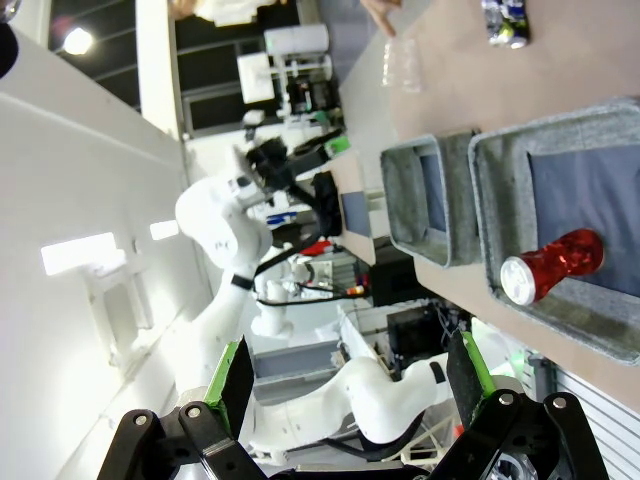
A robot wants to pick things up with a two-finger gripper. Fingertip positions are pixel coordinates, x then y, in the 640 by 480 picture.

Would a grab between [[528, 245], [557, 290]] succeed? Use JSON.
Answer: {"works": true}

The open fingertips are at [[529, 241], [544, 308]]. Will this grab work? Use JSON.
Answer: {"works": true}

